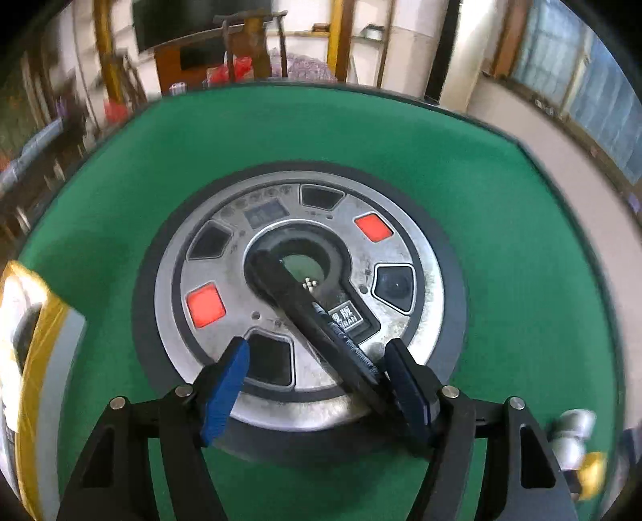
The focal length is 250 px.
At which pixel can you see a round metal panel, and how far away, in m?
[405,249], 0.162 m

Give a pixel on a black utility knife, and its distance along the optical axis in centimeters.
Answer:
(309, 317), 12.4 centimeters

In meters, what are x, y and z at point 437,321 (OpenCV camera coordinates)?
(0.074, 0.027, 0.136)

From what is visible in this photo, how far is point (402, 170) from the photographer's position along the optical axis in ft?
0.711

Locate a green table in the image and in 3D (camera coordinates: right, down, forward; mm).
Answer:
(401,136), at (107, -175, 260)

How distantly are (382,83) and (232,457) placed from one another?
2185mm

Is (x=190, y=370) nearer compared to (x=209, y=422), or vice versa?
(x=209, y=422)

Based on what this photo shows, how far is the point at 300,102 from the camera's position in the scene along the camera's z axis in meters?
0.302

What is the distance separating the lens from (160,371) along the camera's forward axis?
111 millimetres

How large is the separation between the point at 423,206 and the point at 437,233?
31 mm

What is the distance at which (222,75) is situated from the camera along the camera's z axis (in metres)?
1.227

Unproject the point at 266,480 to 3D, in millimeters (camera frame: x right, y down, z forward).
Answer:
(-24, 100, 88)

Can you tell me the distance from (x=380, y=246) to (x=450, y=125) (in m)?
0.339

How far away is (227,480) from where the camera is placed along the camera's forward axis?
86mm

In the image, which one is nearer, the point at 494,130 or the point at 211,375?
the point at 211,375

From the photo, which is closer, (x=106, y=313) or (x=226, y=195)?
(x=106, y=313)

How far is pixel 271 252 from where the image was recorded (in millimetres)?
153

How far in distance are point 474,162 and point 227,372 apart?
0.349 meters

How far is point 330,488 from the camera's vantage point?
0.088 metres

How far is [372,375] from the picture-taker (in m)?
0.107
